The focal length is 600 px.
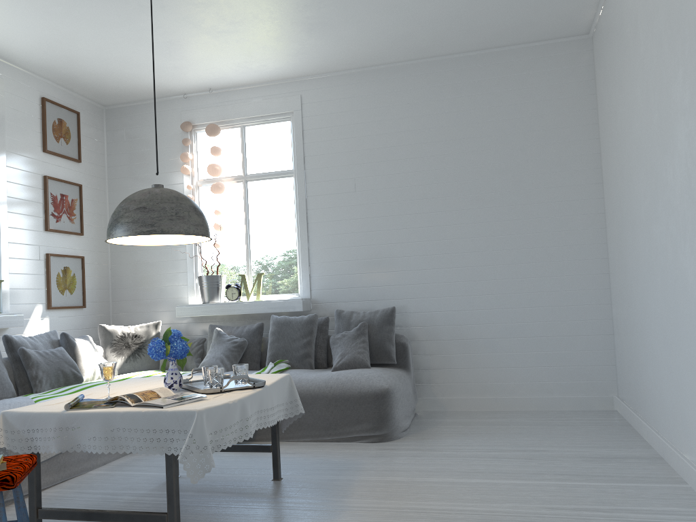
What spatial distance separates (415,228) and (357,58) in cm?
186

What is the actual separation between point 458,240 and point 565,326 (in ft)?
4.46

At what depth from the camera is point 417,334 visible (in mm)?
6300

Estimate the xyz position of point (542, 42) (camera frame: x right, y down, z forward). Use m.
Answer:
(1.95, -2.31, 6.06)

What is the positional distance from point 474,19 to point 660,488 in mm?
4137

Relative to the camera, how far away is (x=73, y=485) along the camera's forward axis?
4172mm

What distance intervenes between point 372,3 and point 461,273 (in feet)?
8.91

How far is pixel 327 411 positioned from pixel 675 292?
279cm

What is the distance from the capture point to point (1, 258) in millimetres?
5666

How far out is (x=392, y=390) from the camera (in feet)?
16.6

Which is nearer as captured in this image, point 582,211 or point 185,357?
point 185,357

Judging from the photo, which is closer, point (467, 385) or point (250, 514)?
point (250, 514)

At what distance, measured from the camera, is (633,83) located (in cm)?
438

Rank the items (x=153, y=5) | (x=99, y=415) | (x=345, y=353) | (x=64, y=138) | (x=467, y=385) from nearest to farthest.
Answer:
(x=99, y=415) → (x=153, y=5) → (x=345, y=353) → (x=467, y=385) → (x=64, y=138)

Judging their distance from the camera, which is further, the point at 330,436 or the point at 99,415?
the point at 330,436

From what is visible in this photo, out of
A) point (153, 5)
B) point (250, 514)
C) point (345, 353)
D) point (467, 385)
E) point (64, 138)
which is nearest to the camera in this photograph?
point (250, 514)

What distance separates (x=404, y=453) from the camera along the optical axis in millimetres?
4584

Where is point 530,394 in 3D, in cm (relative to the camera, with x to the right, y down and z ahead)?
(182, 122, 600)

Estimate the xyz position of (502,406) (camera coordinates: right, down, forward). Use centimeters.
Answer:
(155, 135, 605)

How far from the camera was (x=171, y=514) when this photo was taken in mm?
2788

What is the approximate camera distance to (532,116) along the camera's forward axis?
6089 millimetres

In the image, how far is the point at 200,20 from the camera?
17.2ft

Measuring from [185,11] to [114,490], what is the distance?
150 inches
